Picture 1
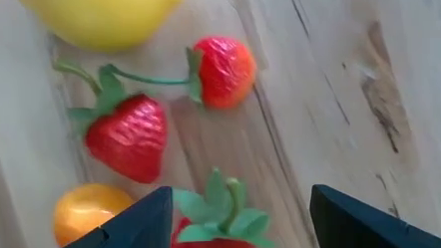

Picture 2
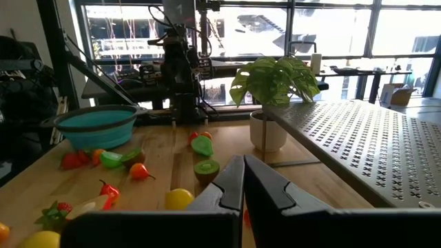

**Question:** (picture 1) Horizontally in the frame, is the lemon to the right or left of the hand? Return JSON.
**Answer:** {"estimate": "left"}

